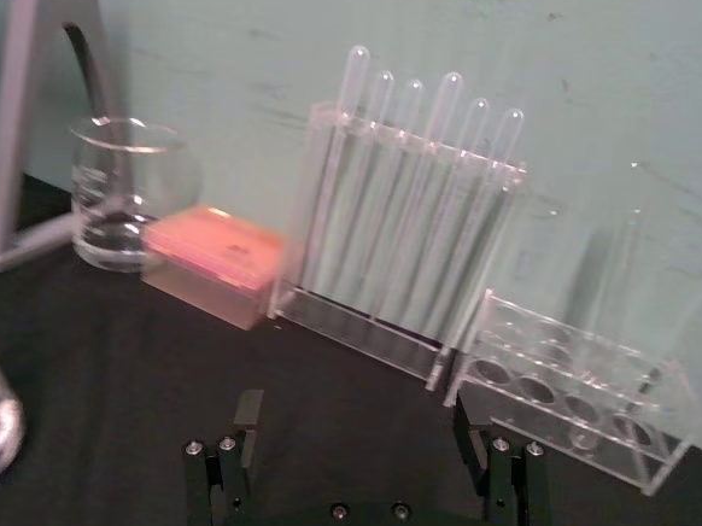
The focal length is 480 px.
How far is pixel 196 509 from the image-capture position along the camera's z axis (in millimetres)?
122

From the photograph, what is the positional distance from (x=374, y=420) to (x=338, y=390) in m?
0.036

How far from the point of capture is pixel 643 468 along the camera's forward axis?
1.185 feet

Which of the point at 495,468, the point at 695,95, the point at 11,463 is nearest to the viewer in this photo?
the point at 495,468

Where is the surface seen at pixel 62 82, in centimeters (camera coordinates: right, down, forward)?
(-30.1, -18.9, 48.0)

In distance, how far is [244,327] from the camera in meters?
0.395

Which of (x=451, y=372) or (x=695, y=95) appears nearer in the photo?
(x=695, y=95)

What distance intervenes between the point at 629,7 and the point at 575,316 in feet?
0.763

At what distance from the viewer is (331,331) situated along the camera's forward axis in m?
0.422

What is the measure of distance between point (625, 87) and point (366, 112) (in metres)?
0.187

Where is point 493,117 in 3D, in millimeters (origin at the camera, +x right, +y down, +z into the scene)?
(109, -112, 363)

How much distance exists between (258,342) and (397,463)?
5.69 inches

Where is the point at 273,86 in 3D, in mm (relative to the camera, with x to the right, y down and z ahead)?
(-69, -156, 412)

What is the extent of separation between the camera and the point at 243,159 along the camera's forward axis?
449 millimetres

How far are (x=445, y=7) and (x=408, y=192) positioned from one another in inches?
5.57

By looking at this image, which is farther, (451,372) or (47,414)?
(451,372)

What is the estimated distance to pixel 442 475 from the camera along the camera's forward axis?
0.315 m

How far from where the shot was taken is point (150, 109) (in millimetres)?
462

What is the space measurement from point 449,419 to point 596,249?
17.7cm

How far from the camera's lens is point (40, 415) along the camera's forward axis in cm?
27.6

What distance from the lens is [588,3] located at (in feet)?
1.045

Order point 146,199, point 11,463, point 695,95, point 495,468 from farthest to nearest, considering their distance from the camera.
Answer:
point 146,199
point 695,95
point 11,463
point 495,468

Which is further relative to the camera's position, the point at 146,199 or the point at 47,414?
the point at 146,199
